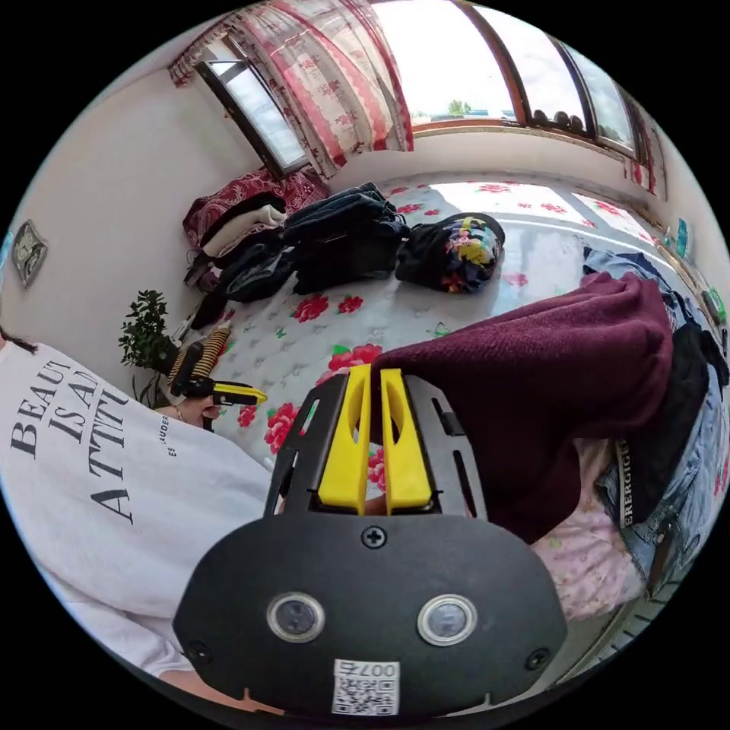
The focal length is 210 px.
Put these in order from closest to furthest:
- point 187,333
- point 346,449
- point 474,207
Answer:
point 346,449
point 474,207
point 187,333

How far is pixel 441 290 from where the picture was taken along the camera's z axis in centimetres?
48.4

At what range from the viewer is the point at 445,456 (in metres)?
0.068

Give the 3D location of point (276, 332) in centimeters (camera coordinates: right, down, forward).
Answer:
(-29.1, -12.9, 64.8)

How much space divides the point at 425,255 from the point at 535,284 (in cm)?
28.6

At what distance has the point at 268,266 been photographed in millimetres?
696

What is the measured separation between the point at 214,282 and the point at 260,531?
4.824ft

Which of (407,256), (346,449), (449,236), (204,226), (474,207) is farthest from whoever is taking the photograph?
(204,226)

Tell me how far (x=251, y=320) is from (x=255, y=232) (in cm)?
34.5

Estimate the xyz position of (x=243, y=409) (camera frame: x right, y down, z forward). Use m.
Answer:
(-0.334, 0.099, 0.523)

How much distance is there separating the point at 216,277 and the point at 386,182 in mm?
1318

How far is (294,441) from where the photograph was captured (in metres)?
0.077

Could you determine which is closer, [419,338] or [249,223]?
[419,338]

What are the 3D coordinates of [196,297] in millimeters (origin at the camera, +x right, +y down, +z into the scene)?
(-1184, -522, 1160)

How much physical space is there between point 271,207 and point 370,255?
0.489m

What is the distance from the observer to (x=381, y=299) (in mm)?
545

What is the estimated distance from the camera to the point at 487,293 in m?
0.435

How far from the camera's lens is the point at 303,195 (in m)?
1.198

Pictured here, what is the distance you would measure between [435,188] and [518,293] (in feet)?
3.266

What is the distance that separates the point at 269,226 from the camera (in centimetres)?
64.9

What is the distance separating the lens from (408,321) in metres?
0.473

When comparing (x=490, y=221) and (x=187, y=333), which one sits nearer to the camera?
(x=490, y=221)
